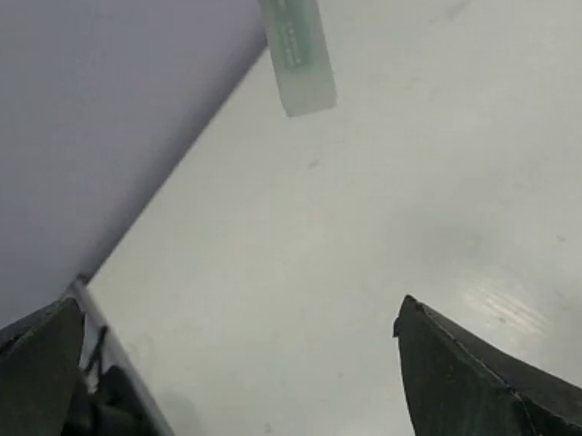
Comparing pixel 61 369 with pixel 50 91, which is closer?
pixel 61 369

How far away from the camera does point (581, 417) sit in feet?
0.260

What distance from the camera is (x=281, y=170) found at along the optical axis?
68.3 centimetres

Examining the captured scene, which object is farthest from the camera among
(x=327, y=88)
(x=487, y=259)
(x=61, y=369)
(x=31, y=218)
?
(x=31, y=218)

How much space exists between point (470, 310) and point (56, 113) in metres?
0.536

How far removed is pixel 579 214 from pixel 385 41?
1.031 ft

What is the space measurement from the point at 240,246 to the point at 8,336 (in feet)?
1.808

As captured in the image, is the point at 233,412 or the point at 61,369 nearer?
the point at 61,369

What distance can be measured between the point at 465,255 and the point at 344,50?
325 mm

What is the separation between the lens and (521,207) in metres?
0.489

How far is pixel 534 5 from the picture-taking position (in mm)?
579

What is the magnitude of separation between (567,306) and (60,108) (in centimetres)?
59.5

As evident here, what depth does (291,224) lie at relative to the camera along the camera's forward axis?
0.634 m

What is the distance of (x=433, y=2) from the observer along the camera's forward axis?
2.171ft

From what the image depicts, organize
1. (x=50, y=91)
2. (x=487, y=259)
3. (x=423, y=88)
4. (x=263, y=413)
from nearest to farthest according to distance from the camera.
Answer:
(x=487, y=259), (x=263, y=413), (x=423, y=88), (x=50, y=91)

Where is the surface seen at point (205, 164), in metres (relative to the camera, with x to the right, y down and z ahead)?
(-0.111, -0.069, 0.776)

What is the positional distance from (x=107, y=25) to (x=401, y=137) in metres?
0.382

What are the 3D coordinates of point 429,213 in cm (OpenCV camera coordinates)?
(12.2, -0.4, 53.8)

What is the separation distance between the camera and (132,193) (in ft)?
2.709

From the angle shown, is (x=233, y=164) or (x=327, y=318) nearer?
(x=327, y=318)

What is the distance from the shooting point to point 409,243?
21.07 inches

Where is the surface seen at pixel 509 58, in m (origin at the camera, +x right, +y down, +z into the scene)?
(0.201, -0.147, 0.567)

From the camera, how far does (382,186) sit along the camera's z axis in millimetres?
584
